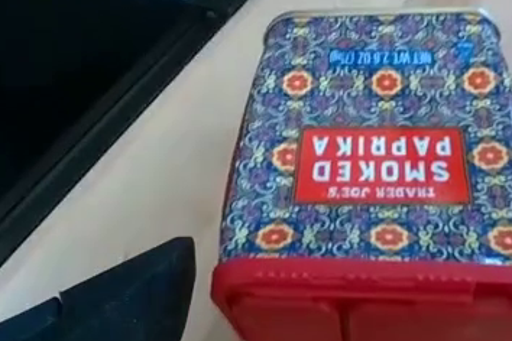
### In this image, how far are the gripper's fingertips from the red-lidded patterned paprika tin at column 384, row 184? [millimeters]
That's about 21 millimeters.

